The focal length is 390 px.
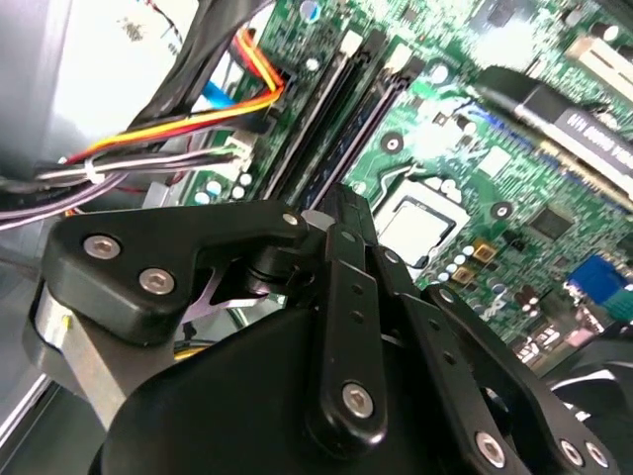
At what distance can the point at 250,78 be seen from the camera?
0.187 metres

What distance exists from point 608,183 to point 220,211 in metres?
0.130

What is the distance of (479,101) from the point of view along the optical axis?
0.601 feet

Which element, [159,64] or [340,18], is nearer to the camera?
[159,64]

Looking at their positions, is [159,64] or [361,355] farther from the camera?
[159,64]

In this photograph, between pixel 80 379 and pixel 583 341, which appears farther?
pixel 583 341

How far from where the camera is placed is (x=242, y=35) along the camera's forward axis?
0.137 metres

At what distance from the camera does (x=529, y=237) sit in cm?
22.8

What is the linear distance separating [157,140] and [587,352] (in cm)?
22.8

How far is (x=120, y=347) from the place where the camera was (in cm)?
7.1

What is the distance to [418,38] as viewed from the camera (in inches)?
6.90

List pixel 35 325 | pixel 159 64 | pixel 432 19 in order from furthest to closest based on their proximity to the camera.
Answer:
1. pixel 432 19
2. pixel 159 64
3. pixel 35 325

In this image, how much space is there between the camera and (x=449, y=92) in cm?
18.7

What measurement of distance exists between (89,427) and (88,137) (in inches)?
6.84

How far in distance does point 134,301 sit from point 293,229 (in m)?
0.056

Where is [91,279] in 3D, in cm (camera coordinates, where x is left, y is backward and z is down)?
(3.9, -6.8, 0.8)

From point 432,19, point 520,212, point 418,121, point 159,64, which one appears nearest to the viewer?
point 159,64

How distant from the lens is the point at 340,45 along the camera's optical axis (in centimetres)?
16.0

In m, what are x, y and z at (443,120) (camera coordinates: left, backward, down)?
(-0.063, -0.192, -0.056)

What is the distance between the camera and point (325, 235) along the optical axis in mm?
124

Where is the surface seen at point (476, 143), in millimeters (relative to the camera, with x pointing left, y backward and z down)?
(-82, -199, -46)

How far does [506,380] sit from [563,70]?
15.4 cm

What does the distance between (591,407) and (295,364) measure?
0.618ft
